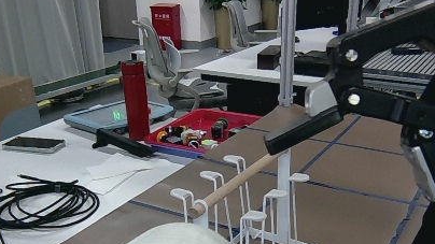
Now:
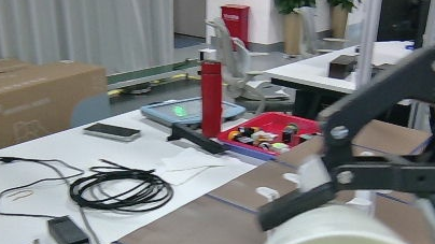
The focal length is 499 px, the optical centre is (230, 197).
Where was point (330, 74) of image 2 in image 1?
[259, 66]
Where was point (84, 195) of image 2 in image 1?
[2, 215]
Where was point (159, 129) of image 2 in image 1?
[84, 137]
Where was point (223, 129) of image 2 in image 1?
[151, 130]
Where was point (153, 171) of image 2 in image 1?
[77, 182]
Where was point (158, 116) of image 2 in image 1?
[83, 123]
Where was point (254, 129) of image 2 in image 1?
[183, 128]
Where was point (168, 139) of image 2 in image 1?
[93, 146]
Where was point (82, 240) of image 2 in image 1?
out of view
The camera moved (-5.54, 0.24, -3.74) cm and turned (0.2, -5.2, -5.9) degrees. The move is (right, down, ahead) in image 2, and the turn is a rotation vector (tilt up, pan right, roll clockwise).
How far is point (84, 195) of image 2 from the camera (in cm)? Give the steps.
Same point in image 1: (2, 215)
Lens distortion: small
Without the rotation = (2, 215) rotated by (-0.2, 5.2, 5.9) degrees = (54, 196)
Parallax in x = 54 - 84 = -30 px
Pixels from centre = 54 - 230 = -176 px
Depth = (focal length × move right - pixels from centre × move ahead) / parallax = (499 × (-5.54) - (-176) × (-3.74)) / (-30) = (-2764.46 - 658.24) / (-30) = -3422.7 / (-30) = 114.1 cm
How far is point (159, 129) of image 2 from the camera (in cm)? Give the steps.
Same point in image 1: (84, 137)
Lens distortion: small
Without the rotation = (84, 137) rotated by (-0.2, 5.2, 5.9) degrees = (139, 128)
Parallax in x = 139 - 159 = -20 px
Pixels from centre = 139 - 230 = -91 px
Depth = (focal length × move right - pixels from centre × move ahead) / parallax = (499 × (-5.54) - (-91) × (-3.74)) / (-20) = (-2764.46 - 340.34) / (-20) = -3104.8 / (-20) = 155.2 cm
